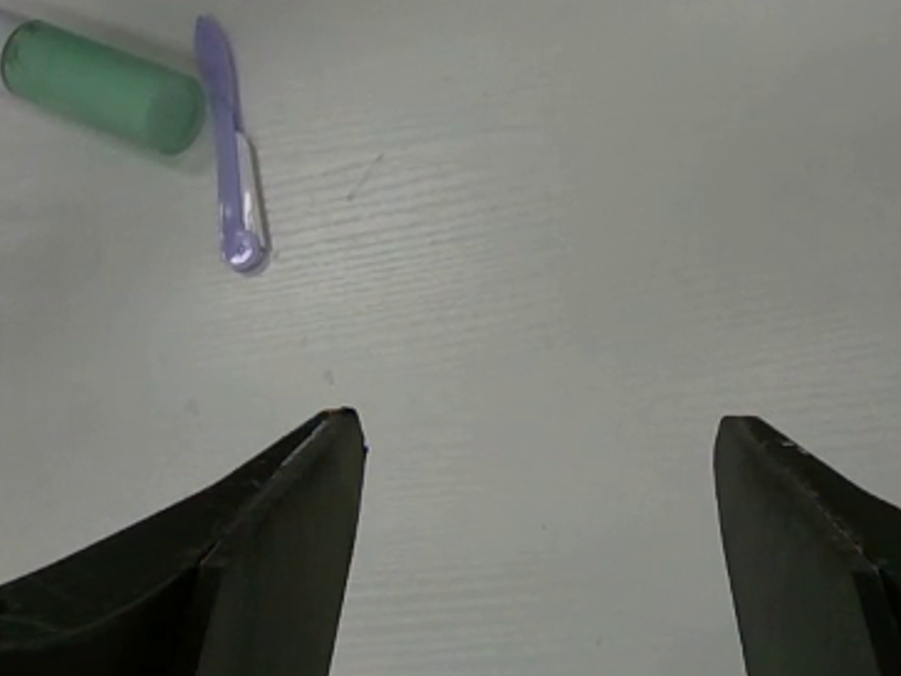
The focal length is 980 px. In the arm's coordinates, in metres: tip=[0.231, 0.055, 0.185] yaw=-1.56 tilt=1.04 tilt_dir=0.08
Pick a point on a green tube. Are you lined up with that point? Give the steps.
Green tube: pixel (73, 75)
Where the gripper would land if lowered straight down: (606, 458)
Gap right in the image ~ -0.192 m
Gap up in the image ~ 0.137 m
Image right, in the arm's axes = (cos(yaw), sin(yaw)) = (cos(-1.56), sin(-1.56)) = (0.011, -1.000)
Image up, in the arm's axes = (-sin(yaw), cos(yaw)) = (1.000, 0.011)
Move = gap right * image right + gap up * image up = -0.192 * (0.011, -1.000) + 0.137 * (1.000, 0.011) = (0.135, 0.194) m
Target = tip + move = (0.231, 0.055) + (0.135, 0.194) = (0.366, 0.249) m
Distance to move = sqrt(0.135**2 + 0.194**2) = 0.236 m
Lined up (within 0.02 m)? 0.236 >= 0.02, so no
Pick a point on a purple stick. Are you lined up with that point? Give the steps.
Purple stick: pixel (231, 154)
Where the gripper would land if lowered straight down: (606, 458)
Gap right in the image ~ -0.140 m
Gap up in the image ~ 0.114 m
Image right, in the arm's axes = (cos(yaw), sin(yaw)) = (cos(-1.56), sin(-1.56)) = (0.011, -1.000)
Image up, in the arm's axes = (-sin(yaw), cos(yaw)) = (1.000, 0.011)
Move = gap right * image right + gap up * image up = -0.140 * (0.011, -1.000) + 0.114 * (1.000, 0.011) = (0.112, 0.141) m
Target = tip + move = (0.231, 0.055) + (0.112, 0.141) = (0.343, 0.196) m
Distance to move = sqrt(0.112**2 + 0.141**2) = 0.180 m
Lined up (within 0.02 m)? 0.180 >= 0.02, so no
